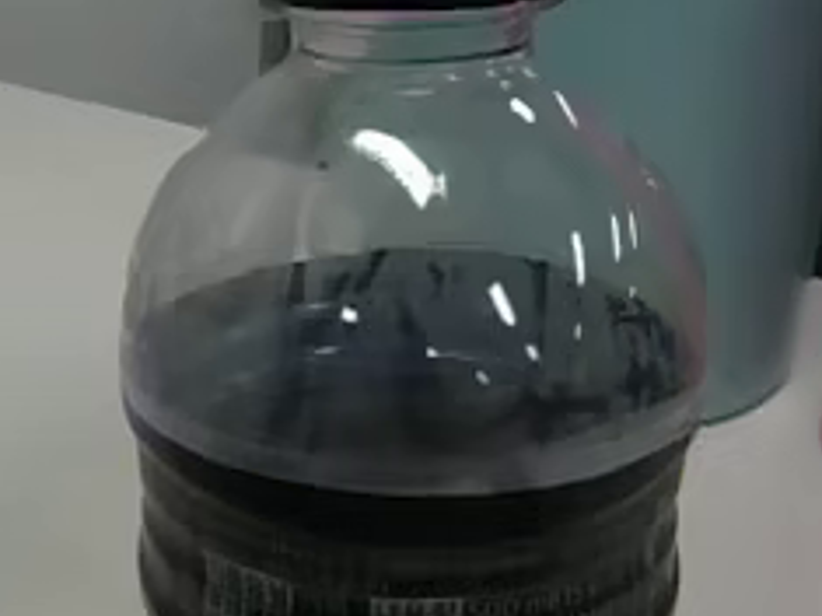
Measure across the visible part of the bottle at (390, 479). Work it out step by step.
True size ≈ 6.0 cm
Edge pixels: (145, 479), (676, 479)
Size in pixels = 676 - 145 = 531 px
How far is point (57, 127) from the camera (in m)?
0.705
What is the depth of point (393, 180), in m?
0.137
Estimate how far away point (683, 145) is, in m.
0.354
